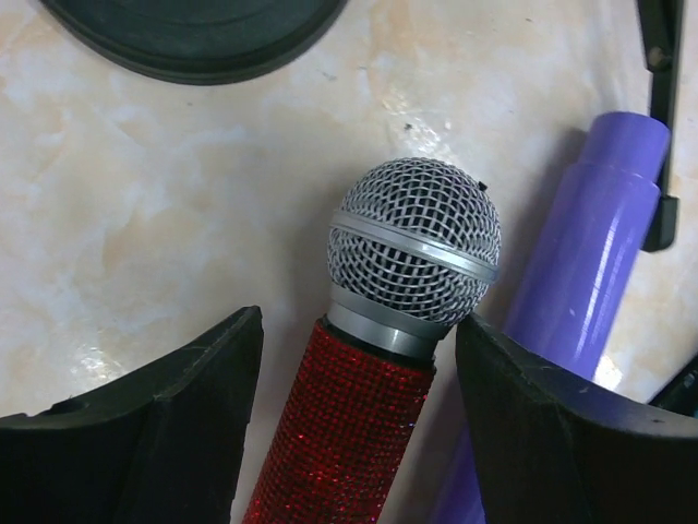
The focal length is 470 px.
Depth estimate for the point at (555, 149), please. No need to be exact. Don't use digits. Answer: Seventeen centimetres.
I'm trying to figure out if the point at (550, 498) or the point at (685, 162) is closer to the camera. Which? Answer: The point at (550, 498).
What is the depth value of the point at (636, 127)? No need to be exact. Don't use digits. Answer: Fifteen centimetres.
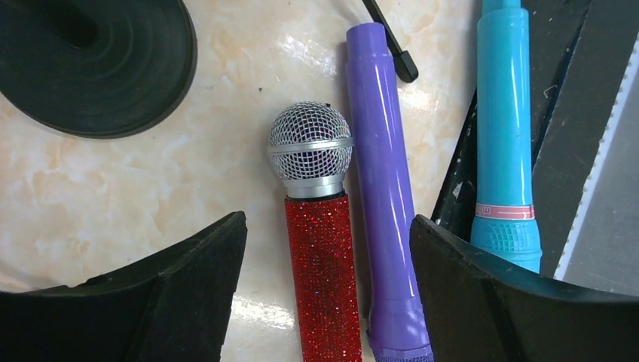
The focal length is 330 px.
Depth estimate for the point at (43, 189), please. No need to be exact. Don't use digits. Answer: Nineteen centimetres.
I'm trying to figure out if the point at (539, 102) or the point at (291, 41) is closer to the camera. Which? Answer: The point at (291, 41).
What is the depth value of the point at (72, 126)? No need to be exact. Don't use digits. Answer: Eighteen centimetres.
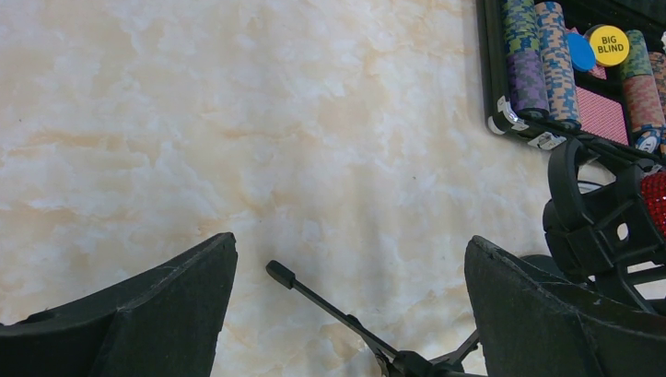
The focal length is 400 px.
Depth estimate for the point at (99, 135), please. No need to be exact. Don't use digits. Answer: Twenty-seven centimetres.
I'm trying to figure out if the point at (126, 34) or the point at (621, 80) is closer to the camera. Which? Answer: The point at (126, 34).
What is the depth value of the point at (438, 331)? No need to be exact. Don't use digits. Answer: Thirty-one centimetres.
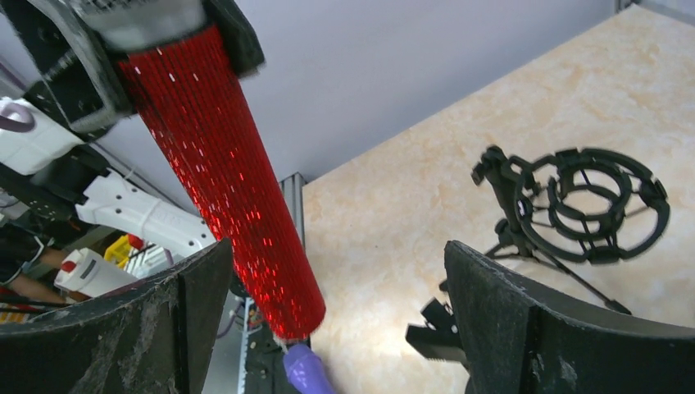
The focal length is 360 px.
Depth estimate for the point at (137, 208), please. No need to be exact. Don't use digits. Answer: Forty-eight centimetres.
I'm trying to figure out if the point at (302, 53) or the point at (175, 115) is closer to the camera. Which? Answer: The point at (175, 115).
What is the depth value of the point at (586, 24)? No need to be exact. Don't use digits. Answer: Sixty-eight centimetres.
